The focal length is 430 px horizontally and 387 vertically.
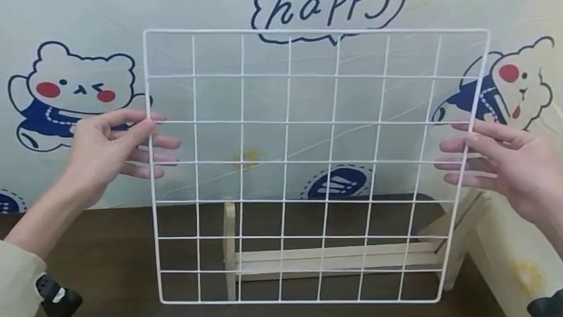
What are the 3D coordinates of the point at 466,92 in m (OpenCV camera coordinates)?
(0.280, -0.110, 0.708)

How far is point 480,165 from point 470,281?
0.32 m

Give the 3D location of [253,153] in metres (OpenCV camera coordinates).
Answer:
(-0.048, -0.009, 0.743)

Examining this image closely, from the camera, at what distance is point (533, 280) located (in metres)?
0.60

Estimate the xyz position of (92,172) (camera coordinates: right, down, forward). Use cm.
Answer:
(-17.8, 1.4, 38.8)

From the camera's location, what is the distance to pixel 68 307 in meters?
0.37

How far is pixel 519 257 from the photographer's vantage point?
624 millimetres

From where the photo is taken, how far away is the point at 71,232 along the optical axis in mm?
733

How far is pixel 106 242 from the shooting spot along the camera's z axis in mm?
724

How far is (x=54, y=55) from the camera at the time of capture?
510mm

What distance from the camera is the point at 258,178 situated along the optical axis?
32.20 inches

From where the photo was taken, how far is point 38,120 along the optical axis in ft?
1.91

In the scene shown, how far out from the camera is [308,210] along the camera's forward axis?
1.18m
